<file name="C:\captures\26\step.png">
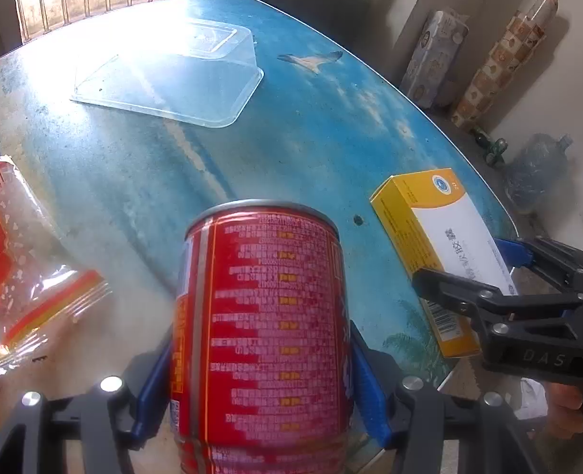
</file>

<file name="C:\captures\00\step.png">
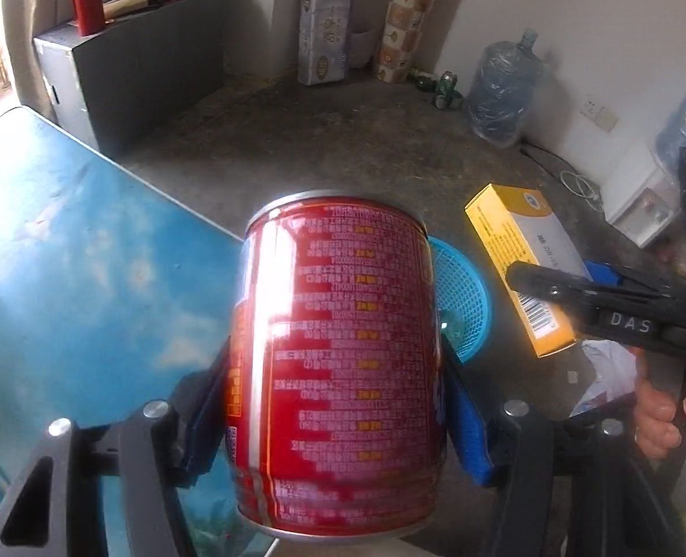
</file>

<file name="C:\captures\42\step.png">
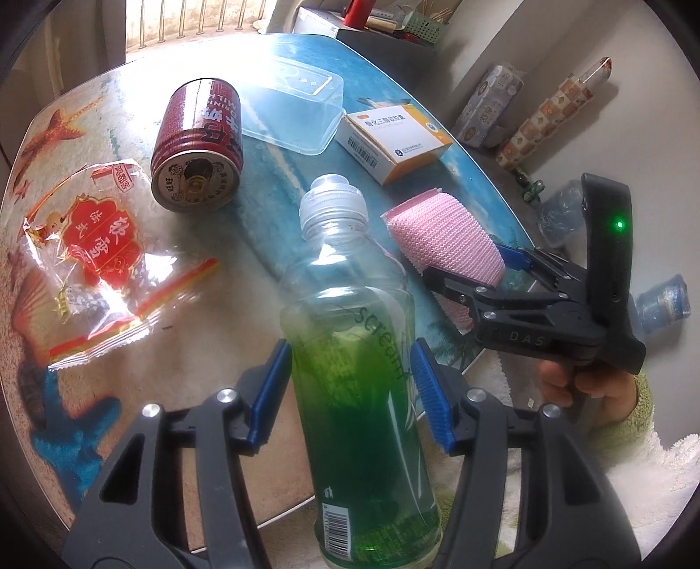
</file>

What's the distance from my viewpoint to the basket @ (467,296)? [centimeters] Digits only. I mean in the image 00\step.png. 63.5
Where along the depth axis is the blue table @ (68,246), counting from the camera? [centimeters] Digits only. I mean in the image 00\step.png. 21.0
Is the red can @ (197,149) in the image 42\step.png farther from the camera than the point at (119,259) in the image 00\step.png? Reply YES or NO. NO
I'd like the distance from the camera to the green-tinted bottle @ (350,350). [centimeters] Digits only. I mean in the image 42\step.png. 10.6
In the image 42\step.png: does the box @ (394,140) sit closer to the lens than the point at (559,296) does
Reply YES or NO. NO
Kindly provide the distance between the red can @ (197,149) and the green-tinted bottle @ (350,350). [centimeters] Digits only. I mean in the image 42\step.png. 13.1
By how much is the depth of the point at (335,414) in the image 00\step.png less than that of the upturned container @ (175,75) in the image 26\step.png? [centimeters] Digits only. 14.7
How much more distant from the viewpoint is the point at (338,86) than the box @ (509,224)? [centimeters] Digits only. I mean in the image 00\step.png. 102.9
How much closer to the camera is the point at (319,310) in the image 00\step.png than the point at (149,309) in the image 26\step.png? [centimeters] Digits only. 4.7
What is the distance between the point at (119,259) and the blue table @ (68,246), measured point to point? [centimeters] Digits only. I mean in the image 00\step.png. 5.3
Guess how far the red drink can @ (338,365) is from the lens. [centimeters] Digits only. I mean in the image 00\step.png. 7.5
